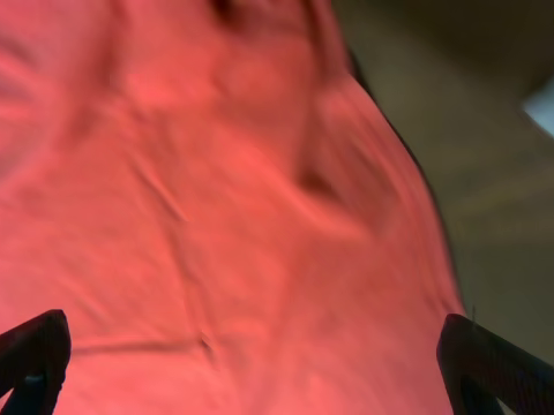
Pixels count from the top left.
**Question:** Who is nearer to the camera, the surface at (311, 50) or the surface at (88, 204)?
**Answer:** the surface at (311, 50)

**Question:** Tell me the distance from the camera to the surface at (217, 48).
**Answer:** 21.8cm

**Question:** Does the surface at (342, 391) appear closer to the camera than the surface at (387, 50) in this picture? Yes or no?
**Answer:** no

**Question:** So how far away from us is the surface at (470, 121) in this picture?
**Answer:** 20.2cm

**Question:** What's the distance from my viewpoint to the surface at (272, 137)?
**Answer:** 22.2cm

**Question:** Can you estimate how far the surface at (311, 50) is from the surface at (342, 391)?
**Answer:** 20.9cm

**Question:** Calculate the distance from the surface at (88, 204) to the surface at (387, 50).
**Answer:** 21.3cm

